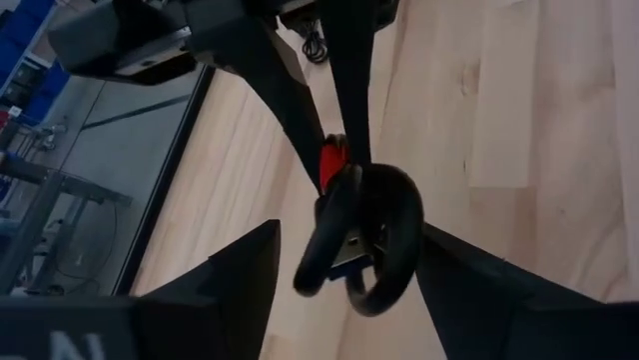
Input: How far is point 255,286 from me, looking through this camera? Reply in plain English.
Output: I'd estimate 0.077 m.
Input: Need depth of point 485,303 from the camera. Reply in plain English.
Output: Somewhere near 0.068 m.
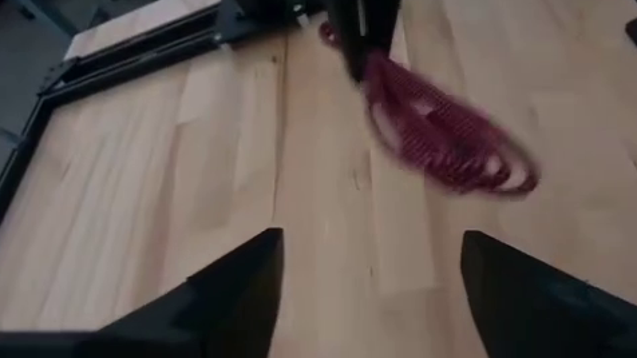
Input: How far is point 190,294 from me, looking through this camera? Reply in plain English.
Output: I'd estimate 0.071 m.
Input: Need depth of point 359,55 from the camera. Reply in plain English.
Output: Somewhere near 0.190 m.
